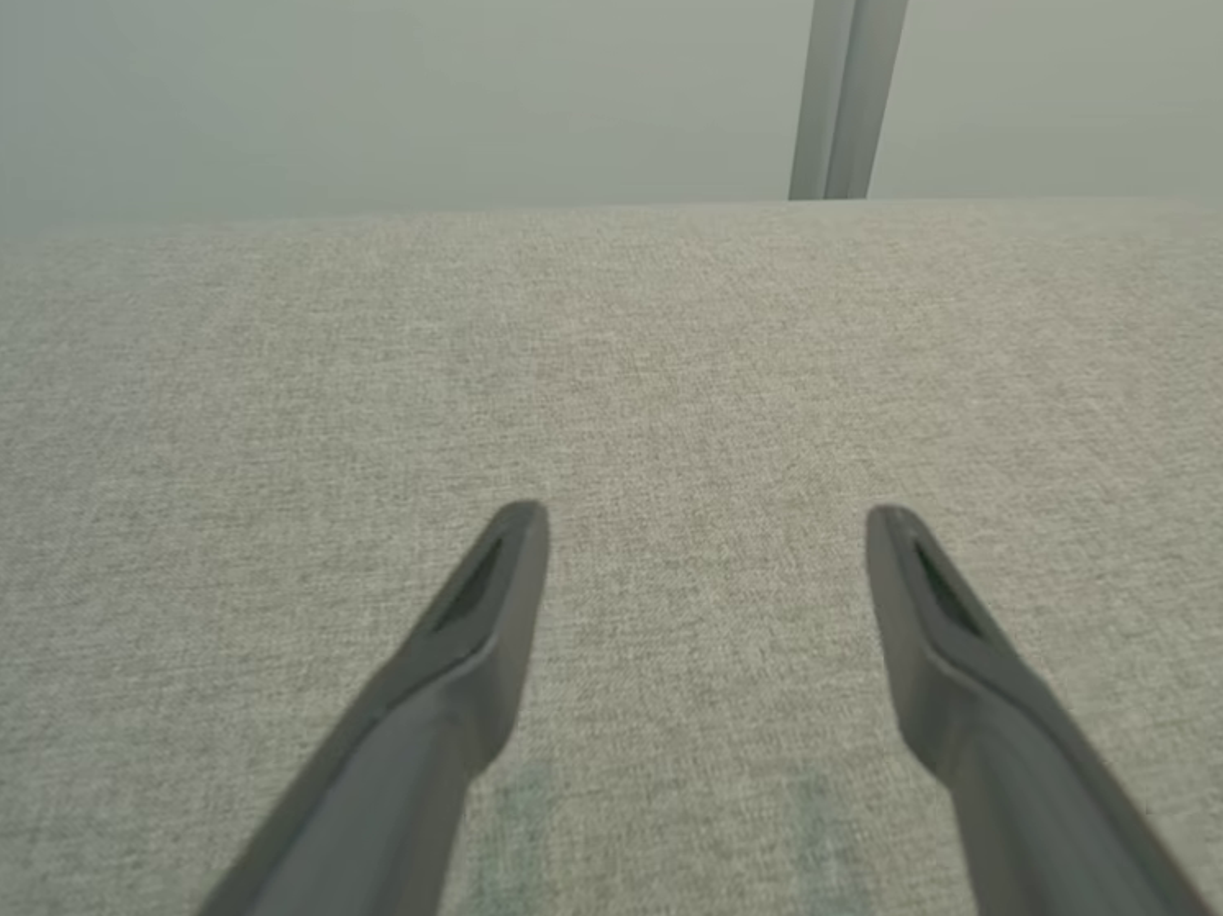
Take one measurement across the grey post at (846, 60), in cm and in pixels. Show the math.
Actual span ≈ 6.9 cm
Opposite edges: (807, 55), (893, 67)
Span in pixels = √((893 - 807)² + (67 - 55)²) = 87 px
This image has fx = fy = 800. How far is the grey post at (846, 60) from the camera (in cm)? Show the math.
Depth = focal length × actual span / span in pixels = 800 × 6.9 / 87 = 63.4 cm
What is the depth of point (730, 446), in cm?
19.8
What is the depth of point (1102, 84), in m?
0.642
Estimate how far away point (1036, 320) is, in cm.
25.7
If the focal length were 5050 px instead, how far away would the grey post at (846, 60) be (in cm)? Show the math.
Depth = focal length × actual span / span in pixels = 5050 × 6.9 / 87 = 400.5 cm
